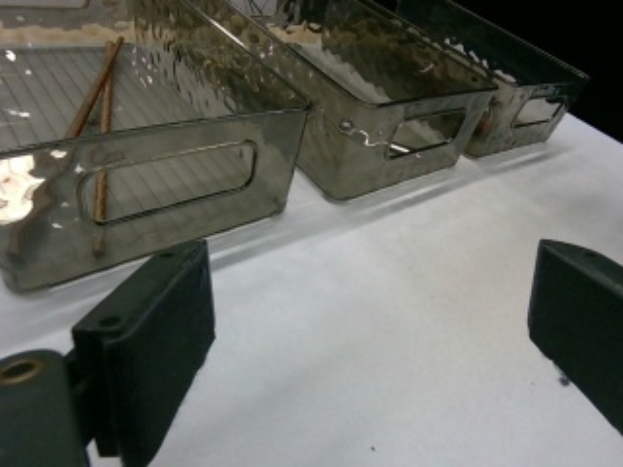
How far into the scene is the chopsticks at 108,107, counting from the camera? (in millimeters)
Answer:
roughly 304 millimeters
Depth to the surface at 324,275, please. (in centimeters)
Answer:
roughly 24.5 centimeters
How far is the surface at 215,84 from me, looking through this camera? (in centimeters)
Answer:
roughly 30.2 centimeters
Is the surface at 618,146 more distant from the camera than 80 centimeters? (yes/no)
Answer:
no
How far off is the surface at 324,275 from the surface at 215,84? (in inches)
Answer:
roughly 6.3 inches
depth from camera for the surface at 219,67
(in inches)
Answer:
roughly 11.5 inches
